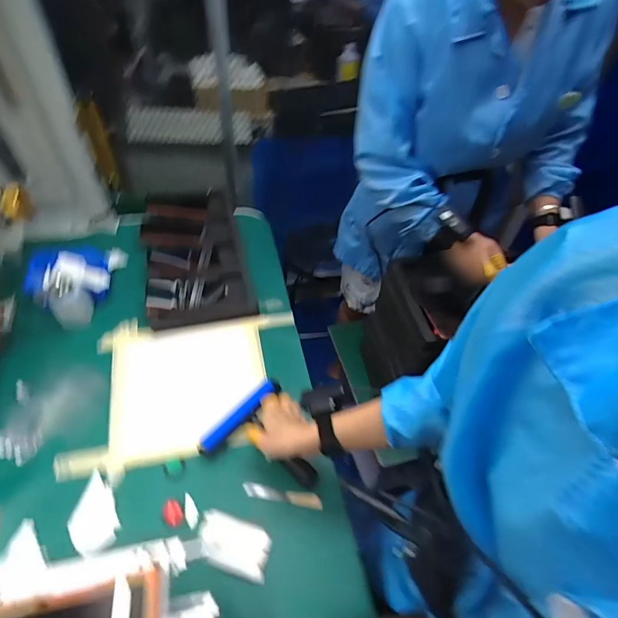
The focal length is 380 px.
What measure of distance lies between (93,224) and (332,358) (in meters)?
0.859

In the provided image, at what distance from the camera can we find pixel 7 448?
23.24 inches

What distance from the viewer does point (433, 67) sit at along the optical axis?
0.554 meters

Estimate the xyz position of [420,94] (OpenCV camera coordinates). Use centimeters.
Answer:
(17.3, -33.3, 59.0)

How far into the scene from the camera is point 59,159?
81.0cm

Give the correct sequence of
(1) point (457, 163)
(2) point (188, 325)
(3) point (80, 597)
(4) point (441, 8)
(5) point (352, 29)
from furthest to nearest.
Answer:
(5) point (352, 29), (2) point (188, 325), (1) point (457, 163), (4) point (441, 8), (3) point (80, 597)

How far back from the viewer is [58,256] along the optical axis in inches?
30.27

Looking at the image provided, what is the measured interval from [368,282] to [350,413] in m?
0.558

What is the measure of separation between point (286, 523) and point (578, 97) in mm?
811

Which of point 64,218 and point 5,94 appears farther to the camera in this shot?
point 64,218

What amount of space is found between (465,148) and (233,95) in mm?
887

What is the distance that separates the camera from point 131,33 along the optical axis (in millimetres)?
1217

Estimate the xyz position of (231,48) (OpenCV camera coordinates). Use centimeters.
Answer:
(-24.0, -80.2, 116.3)

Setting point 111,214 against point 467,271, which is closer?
point 467,271

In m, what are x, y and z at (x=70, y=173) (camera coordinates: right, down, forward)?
(-0.532, -0.301, 0.840)

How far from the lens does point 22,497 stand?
54.8cm

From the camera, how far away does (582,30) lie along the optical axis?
0.556m

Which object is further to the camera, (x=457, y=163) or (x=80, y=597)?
(x=457, y=163)

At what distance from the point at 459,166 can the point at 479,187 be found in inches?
4.81

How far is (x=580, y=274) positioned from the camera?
0.204m

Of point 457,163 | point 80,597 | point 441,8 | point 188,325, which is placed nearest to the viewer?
point 80,597

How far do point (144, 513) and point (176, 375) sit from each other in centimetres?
28.3

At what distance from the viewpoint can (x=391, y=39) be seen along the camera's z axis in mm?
547
